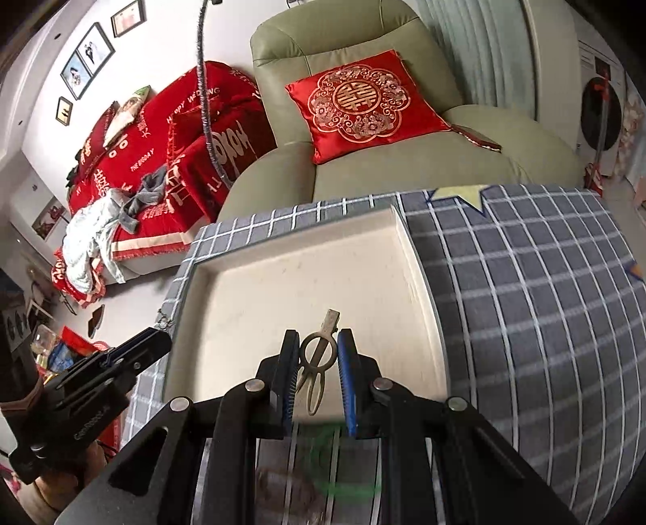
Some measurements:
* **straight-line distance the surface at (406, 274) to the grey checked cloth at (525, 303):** 134 mm
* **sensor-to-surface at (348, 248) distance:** 293 mm
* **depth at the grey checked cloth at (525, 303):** 179 mm
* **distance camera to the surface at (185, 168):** 671 mm
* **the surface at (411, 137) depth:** 566 mm
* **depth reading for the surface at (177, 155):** 794 mm
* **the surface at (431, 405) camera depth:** 66 mm
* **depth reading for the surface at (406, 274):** 247 mm
